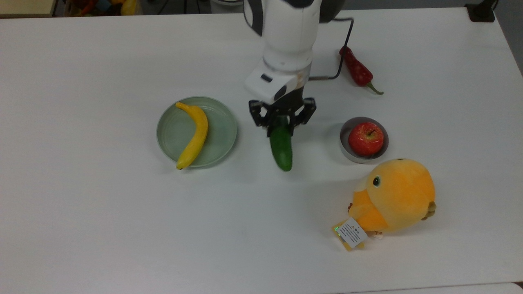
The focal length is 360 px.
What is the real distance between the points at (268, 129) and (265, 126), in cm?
0.8
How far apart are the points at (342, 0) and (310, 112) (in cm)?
22.3
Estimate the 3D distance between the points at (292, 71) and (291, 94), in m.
0.066
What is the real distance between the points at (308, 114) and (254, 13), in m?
0.246
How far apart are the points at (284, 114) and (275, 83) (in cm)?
14.4
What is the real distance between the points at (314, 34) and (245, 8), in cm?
16.0
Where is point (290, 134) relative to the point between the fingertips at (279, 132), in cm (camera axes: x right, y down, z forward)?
2.5, 0.4, -1.1
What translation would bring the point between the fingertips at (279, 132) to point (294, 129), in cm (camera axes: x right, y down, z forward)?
3.4, -0.7, -1.7
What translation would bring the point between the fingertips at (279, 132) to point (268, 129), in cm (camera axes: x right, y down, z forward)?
-2.5, -0.7, -3.1
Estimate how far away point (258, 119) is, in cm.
76.2
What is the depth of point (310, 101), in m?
0.748
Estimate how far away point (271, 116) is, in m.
0.749
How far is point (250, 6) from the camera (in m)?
0.603
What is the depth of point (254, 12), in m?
0.596
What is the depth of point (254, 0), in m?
0.593
